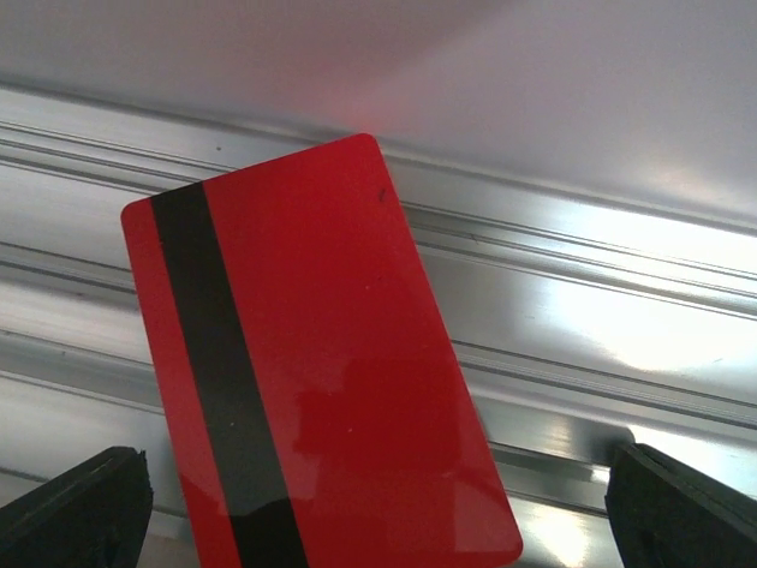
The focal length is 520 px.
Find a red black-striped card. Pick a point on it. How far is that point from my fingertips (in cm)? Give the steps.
Where the fingertips would meet: at (382, 476), depth ≈ 9.5 cm
Red black-striped card: at (311, 372), depth ≈ 9.5 cm
Ahead = object depth - fingertip depth = 9.5 - 9.5 = 0.0 cm
Right of the fingertips ≈ -1.3 cm
Down from the fingertips ≈ -1.9 cm
Distance = sqrt(ahead^2 + right^2 + down^2) = sqrt(0.0^2 + (-1.3)^2 + (-1.9)^2) = 2.3 cm
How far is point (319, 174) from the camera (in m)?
0.106
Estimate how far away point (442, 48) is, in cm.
11.9
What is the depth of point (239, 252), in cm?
10.1
